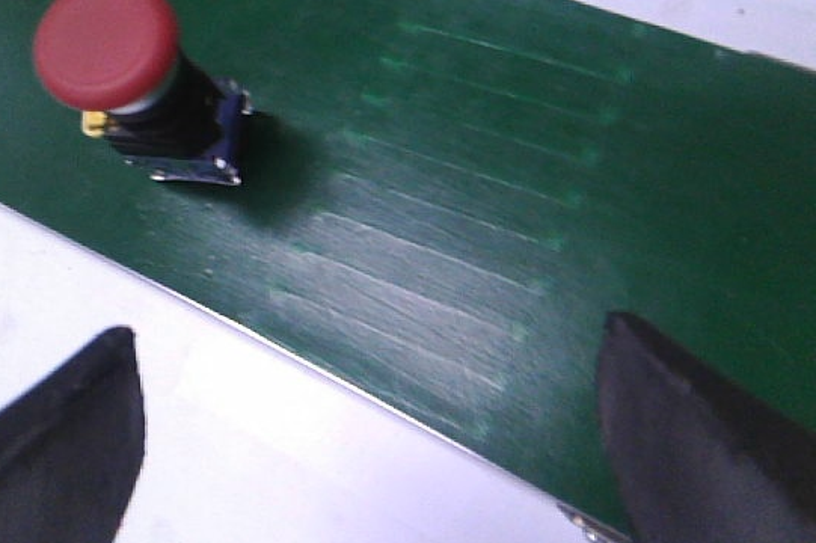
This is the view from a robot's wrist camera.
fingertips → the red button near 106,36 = 0.116 metres
